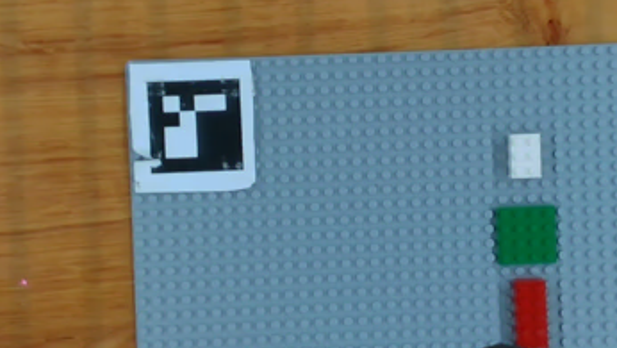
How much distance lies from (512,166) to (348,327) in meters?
0.13

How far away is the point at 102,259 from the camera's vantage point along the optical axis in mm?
458

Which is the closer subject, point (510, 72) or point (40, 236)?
point (510, 72)

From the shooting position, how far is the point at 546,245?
43.2cm

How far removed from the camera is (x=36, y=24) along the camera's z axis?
456mm

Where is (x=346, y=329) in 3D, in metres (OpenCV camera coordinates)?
(0.021, 0.085, 0.446)

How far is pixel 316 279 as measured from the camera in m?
0.45

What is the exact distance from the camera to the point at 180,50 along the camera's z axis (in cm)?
44.9

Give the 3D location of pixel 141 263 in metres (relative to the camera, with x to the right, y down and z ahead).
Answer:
(-0.091, 0.049, 0.454)

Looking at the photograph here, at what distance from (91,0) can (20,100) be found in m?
0.07

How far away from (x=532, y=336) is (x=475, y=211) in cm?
7.4

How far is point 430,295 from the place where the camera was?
442 millimetres

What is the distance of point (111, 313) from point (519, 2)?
0.28 meters

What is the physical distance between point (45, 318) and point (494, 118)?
270 millimetres

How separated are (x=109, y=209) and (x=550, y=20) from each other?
264mm

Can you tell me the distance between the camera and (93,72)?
0.45m

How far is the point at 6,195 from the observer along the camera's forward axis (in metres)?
0.46

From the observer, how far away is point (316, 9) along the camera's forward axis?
44.3 centimetres

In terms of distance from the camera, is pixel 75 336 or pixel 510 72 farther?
pixel 75 336

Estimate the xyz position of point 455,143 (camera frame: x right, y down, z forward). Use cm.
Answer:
(8.1, -1.7, 43.6)
